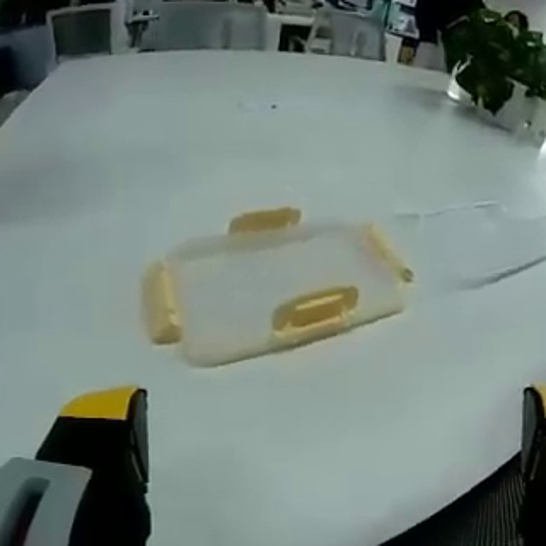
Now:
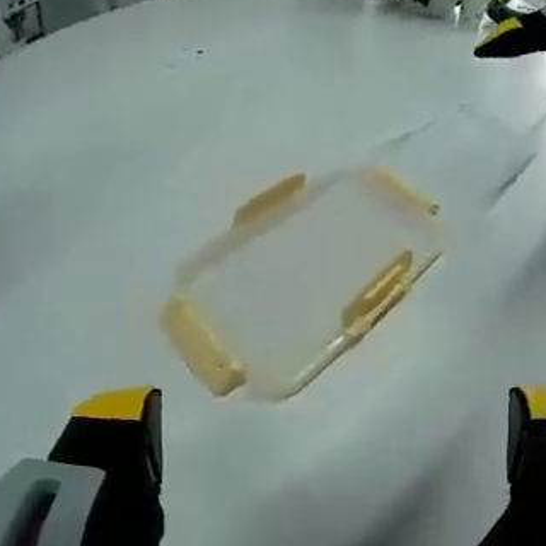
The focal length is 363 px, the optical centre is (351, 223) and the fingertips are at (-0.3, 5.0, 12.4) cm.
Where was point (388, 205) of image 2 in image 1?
[366, 257]
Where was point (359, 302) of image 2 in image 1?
[289, 309]
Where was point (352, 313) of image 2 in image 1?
[282, 317]
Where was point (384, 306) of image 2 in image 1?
[322, 330]
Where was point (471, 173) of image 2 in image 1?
[462, 259]
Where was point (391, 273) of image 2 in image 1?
[328, 299]
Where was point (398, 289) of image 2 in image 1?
[338, 321]
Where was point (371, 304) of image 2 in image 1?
[303, 318]
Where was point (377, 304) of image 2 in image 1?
[312, 323]
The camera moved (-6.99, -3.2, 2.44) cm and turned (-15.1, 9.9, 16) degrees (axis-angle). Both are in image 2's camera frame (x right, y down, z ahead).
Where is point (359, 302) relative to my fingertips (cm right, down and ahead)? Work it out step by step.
Same point in image 1: (289, 309)
Lens distortion: small
With the camera's turn undone = (289, 309) rotated by (15.1, -9.9, -16) degrees = (239, 237)
Disparity in x = 239 - 359 = -120 px
Pixels from centre = 239 - 351 = -112 px
Depth = (focal length * move right - pixels from centre * move ahead) / disparity = (363 * (-6.99) - (-112) * 2.44) / (-120) = (-2537.37 - (-273.28)) / (-120) = -2264.09 / (-120) = 18.9 cm
Right of the camera = (x - centre x) * depth / focal length = (359 - 351) * 18.9 / 363 = 0.4 cm
Down from the camera = (y - centre y) * depth / focal length = (302 - 223) * 18.9 / 363 = 4.1 cm
Offset = (right, down, depth) - fingertips = (0.4, 4.1, 18.9) - (-0.3, 5.0, 12.4) = (0.7, -0.9, 6.5) cm
Is that point where the fingertips would close? no
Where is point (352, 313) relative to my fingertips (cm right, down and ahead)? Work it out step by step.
Same point in image 1: (282, 317)
Lens distortion: small
With the camera's turn undone = (282, 317) rotated by (15.1, -9.9, -16) degrees = (235, 246)
Disparity in x = 235 - 352 = -117 px
Pixels from centre = 235 - 351 = -116 px
Depth = (focal length * move right - pixels from centre * move ahead) / disparity = (363 * (-6.99) - (-116) * 2.44) / (-117) = (-2537.37 - (-283.04)) / (-117) = -2254.33 / (-117) = 19.3 cm
Right of the camera = (x - centre x) * depth / focal length = (352 - 351) * 19.3 / 363 = 0.1 cm
Down from the camera = (y - centre y) * depth / focal length = (313 - 223) * 19.3 / 363 = 4.8 cm
Offset = (right, down, depth) - fingertips = (0.1, 4.8, 19.3) - (-0.3, 5.0, 12.4) = (0.4, -0.2, 6.9) cm
Is that point where the fingertips would close? no
